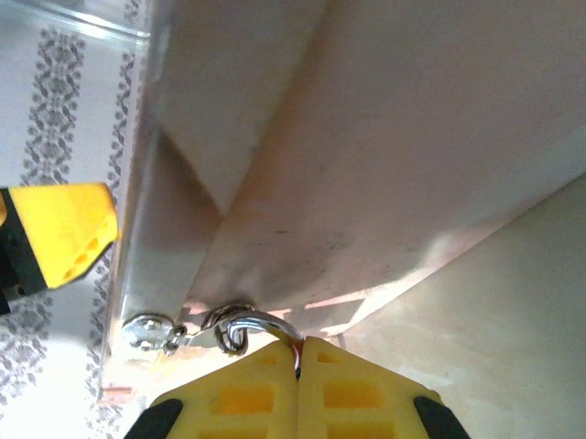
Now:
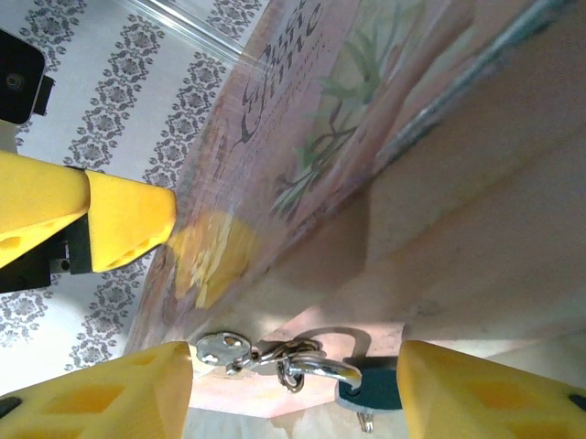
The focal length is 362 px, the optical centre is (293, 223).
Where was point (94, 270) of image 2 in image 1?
[50, 285]
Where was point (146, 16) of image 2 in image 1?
[59, 28]
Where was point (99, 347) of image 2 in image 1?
hidden
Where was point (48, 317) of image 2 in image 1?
[52, 357]
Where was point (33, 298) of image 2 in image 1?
[30, 343]
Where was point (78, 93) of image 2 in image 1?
[12, 126]
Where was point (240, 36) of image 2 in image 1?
hidden
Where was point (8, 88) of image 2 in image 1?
out of view
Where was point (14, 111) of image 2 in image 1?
out of view
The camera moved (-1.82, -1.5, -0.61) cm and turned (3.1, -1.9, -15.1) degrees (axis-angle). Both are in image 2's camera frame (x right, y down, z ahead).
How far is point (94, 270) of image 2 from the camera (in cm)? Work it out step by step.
Same point in image 1: (50, 285)
Lens distortion: small
Corrected for the turn = (50, 285) rotated by (-3.1, 1.9, 15.1) degrees = (55, 240)
Parallax in x = 55 − 94 = -39 px
Pixels from centre = 55 − 293 = -238 px
Depth = (focal length × move right − pixels from centre × move ahead) / parallax = (362 × (-1.82) − (-238) × (-0.61)) / (-39) = (-658.84 − 145.18) / (-39) = -804.02 / (-39) = 20.6 cm
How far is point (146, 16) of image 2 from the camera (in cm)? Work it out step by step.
Same point in image 1: (59, 28)
Lens distortion: small
Corrected for the turn = (59, 28) rotated by (-3.1, 1.9, 15.1) degrees = (135, 6)
Parallax in x = 135 − 146 = -11 px
Pixels from centre = 135 − 293 = -158 px
Depth = (focal length × move right − pixels from centre × move ahead) / parallax = (362 × (-1.82) − (-158) × (-0.61)) / (-11) = (-658.84 − 96.38) / (-11) = -755.22 / (-11) = 68.7 cm
